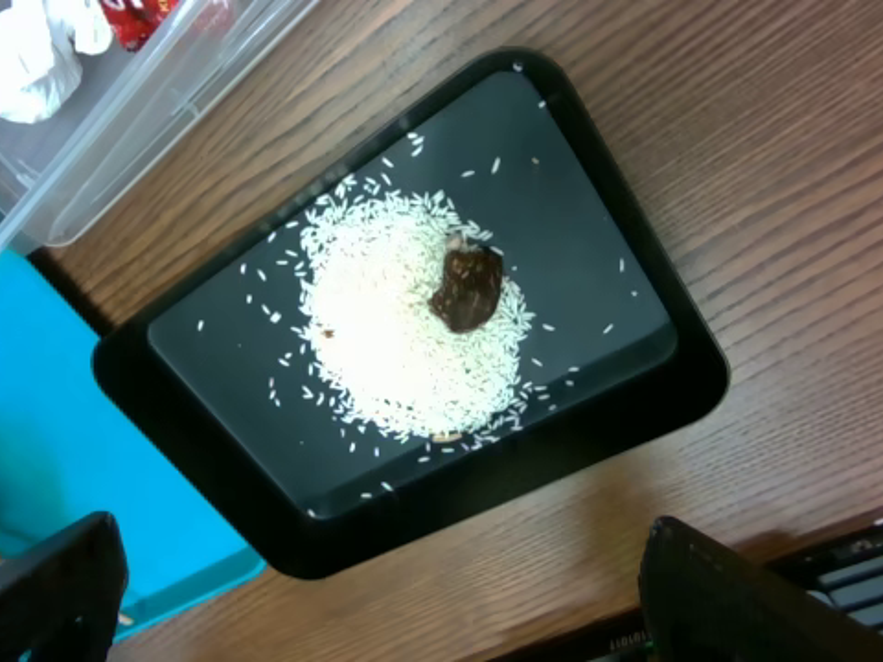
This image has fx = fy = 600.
How long is the black tray?
~275 mm.
Hey, how wide's the black tray?
~194 mm.
